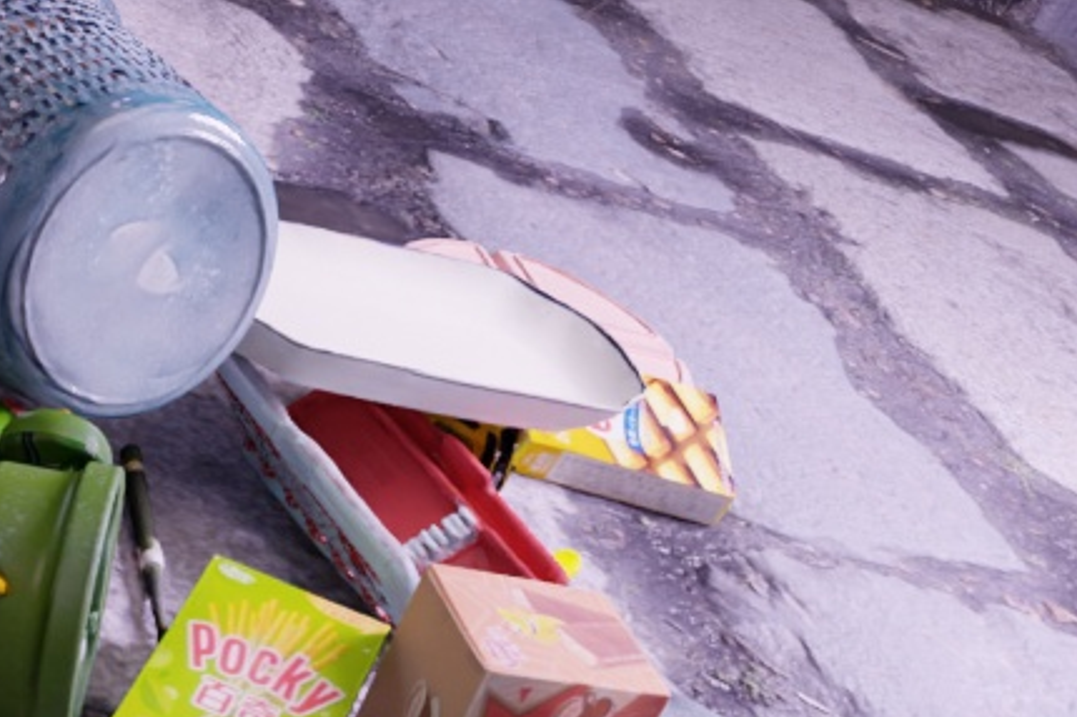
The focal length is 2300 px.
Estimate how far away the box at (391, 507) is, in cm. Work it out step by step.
Edges: (220, 371), (567, 580)
Physical size parallel to the image plane ≈ 20.0 cm
Apparent size = √((567 - 220)² + (580 - 371)²) = 405 px
Distance = focal length × physical size / apparent size = 2300 × 20.0 / 405 = 113.6 cm
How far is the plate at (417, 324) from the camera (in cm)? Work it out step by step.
Edges: (260, 298), (643, 384)
Physical size parallel to the image plane ≈ 20.5 cm
Apparent size = √((643 - 260)² + (384 - 298)²) = 393 px
Distance = focal length × physical size / apparent size = 2300 × 20.5 / 393 = 120.0 cm
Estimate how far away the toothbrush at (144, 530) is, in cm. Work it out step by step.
Edges: (124, 445), (164, 632)
Physical size parallel to the image plane ≈ 8.9 cm
Apparent size = √((164 - 124)² + (632 - 445)²) = 191 px
Distance = focal length × physical size / apparent size = 2300 × 8.9 / 191 = 107.2 cm
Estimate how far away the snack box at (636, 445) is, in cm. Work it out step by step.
Edges: (520, 438), (734, 497)
Physical size parallel to the image plane ≈ 13.2 cm
Apparent size = √((734 - 520)² + (497 - 438)²) = 222 px
Distance = focal length × physical size / apparent size = 2300 × 13.2 / 222 = 136.8 cm
